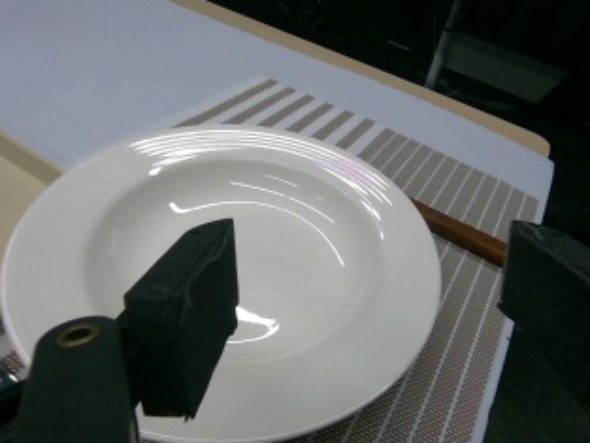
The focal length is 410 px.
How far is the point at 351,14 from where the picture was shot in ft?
5.990

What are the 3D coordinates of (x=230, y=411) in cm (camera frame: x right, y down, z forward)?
(-2.3, 6.9, 15.2)

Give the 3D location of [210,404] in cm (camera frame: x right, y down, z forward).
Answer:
(-3.1, 6.7, 15.4)

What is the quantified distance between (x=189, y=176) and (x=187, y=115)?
4.52 inches

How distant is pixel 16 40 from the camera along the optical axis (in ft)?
1.405

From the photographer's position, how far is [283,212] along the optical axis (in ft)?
0.891

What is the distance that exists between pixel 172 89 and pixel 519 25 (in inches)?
62.60

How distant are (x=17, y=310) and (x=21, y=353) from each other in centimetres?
2.2

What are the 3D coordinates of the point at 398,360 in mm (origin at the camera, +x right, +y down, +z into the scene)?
(44, 59, 170)

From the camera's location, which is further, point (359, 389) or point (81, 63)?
point (81, 63)

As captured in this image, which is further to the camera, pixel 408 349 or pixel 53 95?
pixel 53 95

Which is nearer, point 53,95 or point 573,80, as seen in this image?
point 53,95

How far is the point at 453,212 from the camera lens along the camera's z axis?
308mm

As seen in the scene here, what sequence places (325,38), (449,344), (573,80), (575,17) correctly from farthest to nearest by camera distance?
(325,38) > (575,17) > (573,80) > (449,344)

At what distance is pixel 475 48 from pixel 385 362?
168.4 cm

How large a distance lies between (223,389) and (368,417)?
0.072 metres

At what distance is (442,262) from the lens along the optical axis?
267mm

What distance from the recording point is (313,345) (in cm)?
19.2

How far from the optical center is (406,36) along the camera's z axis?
183.2cm

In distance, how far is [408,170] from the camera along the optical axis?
0.340 m

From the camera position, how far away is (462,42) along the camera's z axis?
1.550 meters

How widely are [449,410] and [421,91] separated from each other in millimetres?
426

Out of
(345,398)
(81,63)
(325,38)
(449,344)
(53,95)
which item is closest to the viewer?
(345,398)
